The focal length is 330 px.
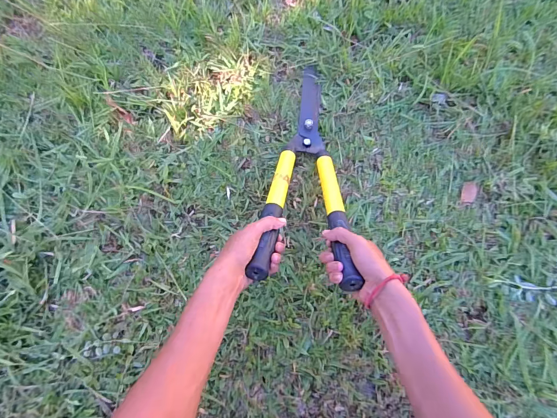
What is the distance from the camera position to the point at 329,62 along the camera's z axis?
2.418ft

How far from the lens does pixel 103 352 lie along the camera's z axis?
0.487 m

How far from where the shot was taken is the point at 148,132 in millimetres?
667

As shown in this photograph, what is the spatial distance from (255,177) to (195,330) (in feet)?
1.137

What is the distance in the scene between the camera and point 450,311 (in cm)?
53.3

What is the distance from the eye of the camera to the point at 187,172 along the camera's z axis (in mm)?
634

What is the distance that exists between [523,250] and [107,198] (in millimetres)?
731

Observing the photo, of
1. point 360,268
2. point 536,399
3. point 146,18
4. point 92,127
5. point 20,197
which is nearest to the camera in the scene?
point 360,268

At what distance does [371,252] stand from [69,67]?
0.724 metres

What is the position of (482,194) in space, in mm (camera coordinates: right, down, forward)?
(377, -27, 615)

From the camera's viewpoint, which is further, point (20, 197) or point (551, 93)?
point (551, 93)

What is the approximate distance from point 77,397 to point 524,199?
79.4 centimetres

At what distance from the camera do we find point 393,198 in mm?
616

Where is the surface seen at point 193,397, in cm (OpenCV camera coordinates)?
(-8.0, 17.9, 31.4)

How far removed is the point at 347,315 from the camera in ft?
1.741

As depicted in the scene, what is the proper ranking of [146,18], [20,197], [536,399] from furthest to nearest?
[146,18], [20,197], [536,399]

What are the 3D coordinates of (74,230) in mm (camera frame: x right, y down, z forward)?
(-354, 37, 575)

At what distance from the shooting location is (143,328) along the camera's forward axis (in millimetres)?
512

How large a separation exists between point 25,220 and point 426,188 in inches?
27.92

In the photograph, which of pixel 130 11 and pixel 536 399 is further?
pixel 130 11

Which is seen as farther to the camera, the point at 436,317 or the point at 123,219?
the point at 123,219

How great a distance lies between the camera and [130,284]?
1.752 feet

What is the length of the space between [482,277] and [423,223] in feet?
0.412
